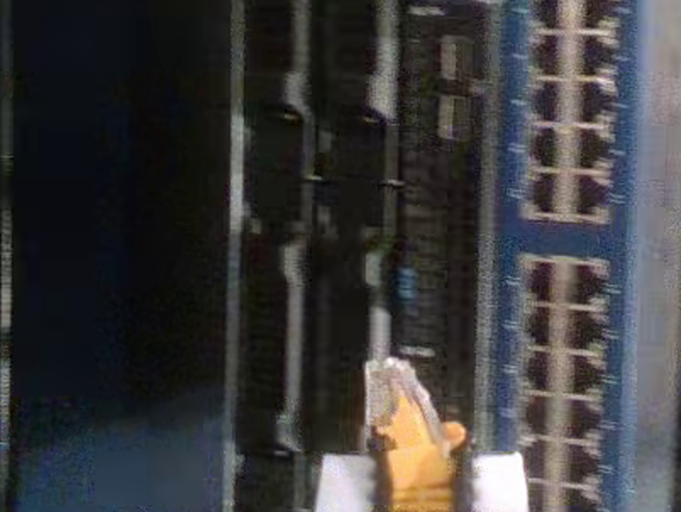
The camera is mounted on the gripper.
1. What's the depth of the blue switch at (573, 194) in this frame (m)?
0.32 m.
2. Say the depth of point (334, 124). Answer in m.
0.33 m.
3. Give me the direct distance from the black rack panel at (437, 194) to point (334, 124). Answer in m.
0.04 m.
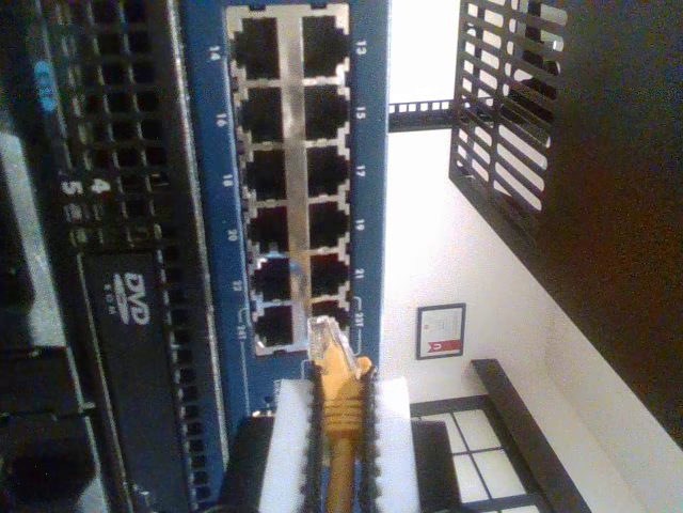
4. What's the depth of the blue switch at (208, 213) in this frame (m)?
0.15 m.
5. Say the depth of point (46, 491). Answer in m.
0.16 m.
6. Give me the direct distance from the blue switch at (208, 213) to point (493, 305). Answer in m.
2.78 m.
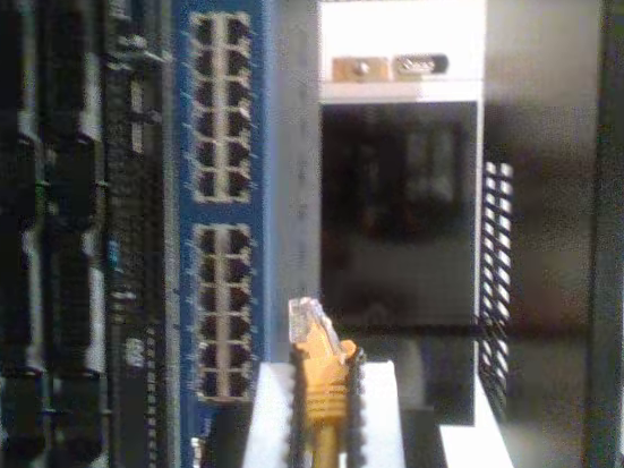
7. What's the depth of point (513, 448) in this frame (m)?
0.50 m.
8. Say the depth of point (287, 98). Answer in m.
0.38 m.
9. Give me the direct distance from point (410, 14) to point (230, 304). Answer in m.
2.68 m.
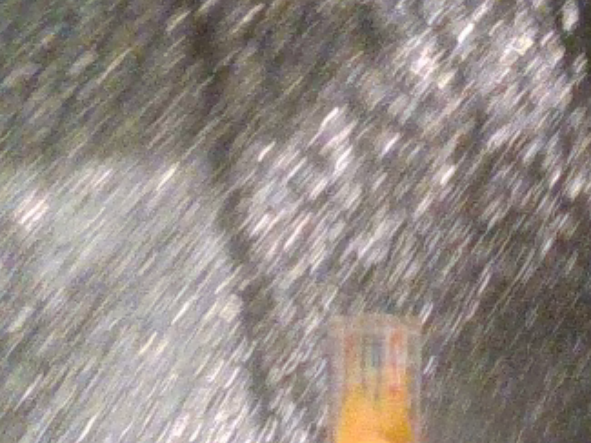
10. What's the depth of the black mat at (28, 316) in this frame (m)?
0.30 m.
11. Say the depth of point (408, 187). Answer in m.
0.30 m.
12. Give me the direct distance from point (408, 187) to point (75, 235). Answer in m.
0.09 m.
